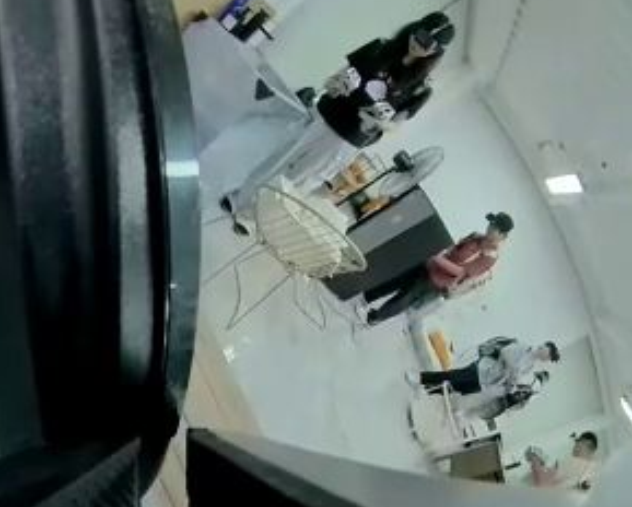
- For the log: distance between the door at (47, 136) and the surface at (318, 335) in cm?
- around 240 centimeters
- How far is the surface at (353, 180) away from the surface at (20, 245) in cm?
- around 404 centimeters
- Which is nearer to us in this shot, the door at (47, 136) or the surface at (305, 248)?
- the door at (47, 136)
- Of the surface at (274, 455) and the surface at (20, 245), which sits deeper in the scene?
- the surface at (274, 455)
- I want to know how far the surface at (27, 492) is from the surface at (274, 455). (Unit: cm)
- around 7 centimeters
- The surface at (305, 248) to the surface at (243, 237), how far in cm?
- around 86 centimeters
